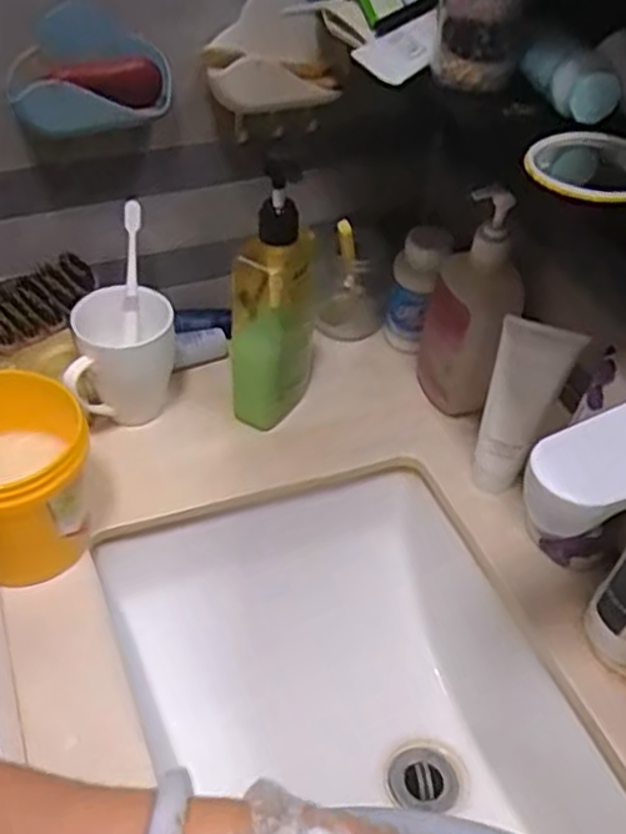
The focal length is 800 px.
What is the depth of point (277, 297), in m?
0.63
